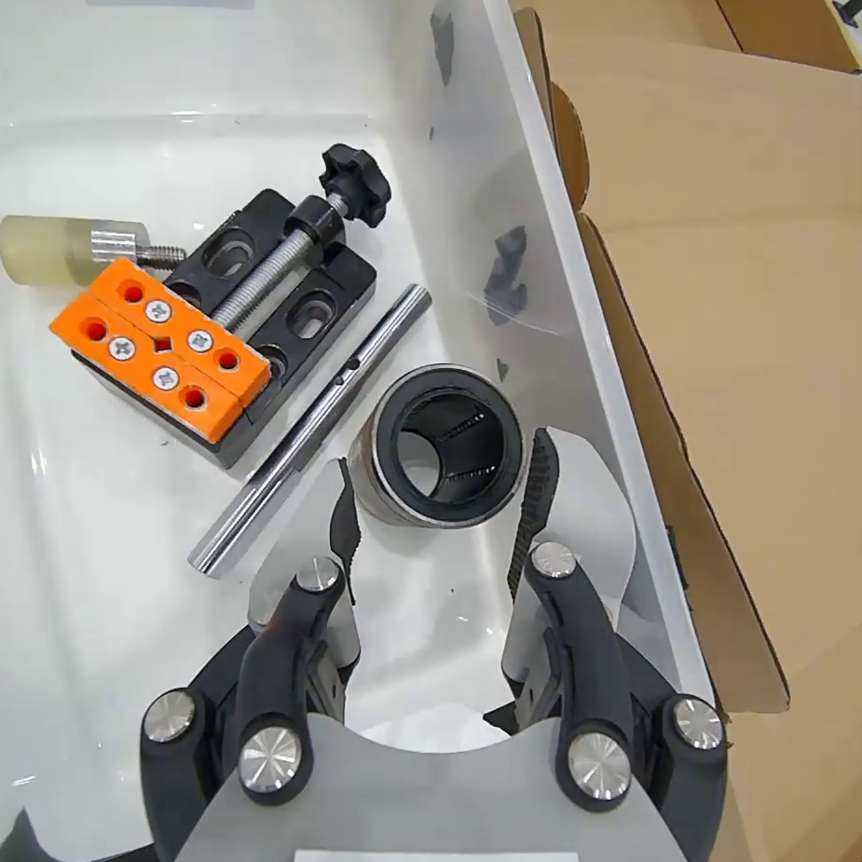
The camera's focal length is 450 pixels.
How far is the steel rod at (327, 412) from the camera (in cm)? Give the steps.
Real span ≈ 15.2 cm
Edges: (202, 572), (425, 289)
Apparent span = √((425 − 202)² + (572 − 289)²) = 360 px
Depth = focal length × real span / apparent span = 450 × 15.2 / 360 = 19.0 cm
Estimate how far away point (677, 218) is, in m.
0.215
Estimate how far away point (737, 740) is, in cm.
23.9
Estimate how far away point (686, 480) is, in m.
0.131
